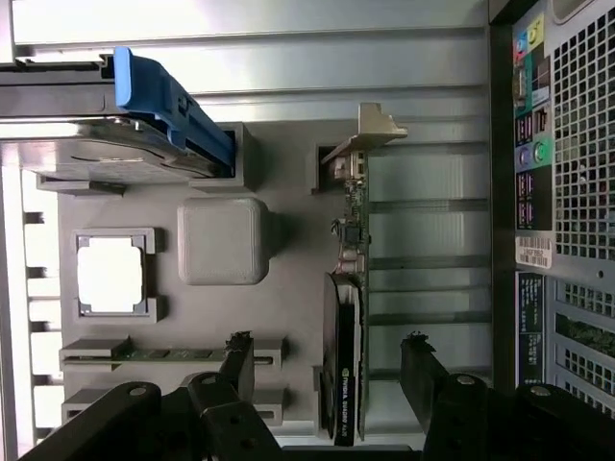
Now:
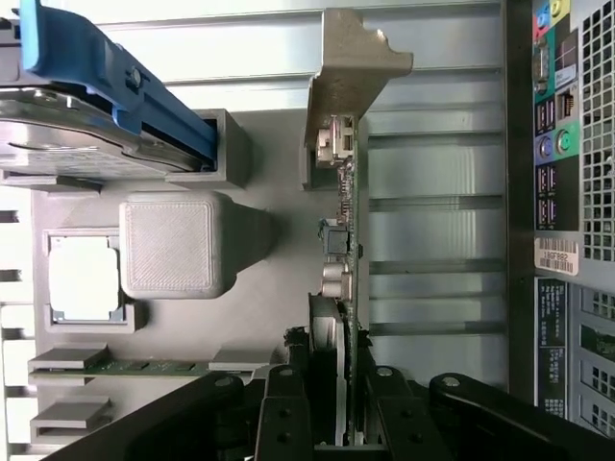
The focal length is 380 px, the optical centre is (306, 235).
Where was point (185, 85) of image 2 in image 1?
[201, 98]
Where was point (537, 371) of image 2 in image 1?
[518, 354]
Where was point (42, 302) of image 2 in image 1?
[70, 296]
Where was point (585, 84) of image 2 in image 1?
[556, 104]
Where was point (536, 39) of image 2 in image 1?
[516, 62]
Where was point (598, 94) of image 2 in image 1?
[566, 113]
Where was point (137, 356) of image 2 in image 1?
[157, 345]
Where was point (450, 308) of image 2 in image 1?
[441, 300]
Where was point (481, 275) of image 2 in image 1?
[469, 270]
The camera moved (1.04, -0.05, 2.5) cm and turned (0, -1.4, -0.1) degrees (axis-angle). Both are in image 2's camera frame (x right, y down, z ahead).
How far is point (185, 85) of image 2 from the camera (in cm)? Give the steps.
Same point in image 1: (201, 98)
Lens distortion: small
Corrected for the turn = (201, 98) rotated by (0, 1.4, 0.1) degrees = (211, 99)
Disparity in x = 211 − 185 = 26 px
Pixels from centre = 211 − 306 = -95 px
Depth = (focal length × move right − pixels from centre × move ahead) / disparity = (380 × 1.04 − (-95) × 2.5) / 26 = (395.2 − (-237.5)) / 26 = 632.7 / 26 = 24.3 cm
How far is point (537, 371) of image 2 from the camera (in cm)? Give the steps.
Same point in image 1: (518, 354)
Lens distortion: small
Corrected for the turn = (518, 354) rotated by (0, 1.4, 0.1) degrees = (530, 356)
Disparity in y = 356 − 371 = -15 px
Pixels from centre = 356 − 235 = 121 px
Depth = (focal length × move down − pixels from centre × move ahead) / disparity = (380 × (-0.05) − 121 × 2.5) / (-15) = (-19 − 302.5) / (-15) = -321.5 / (-15) = 21.4 cm
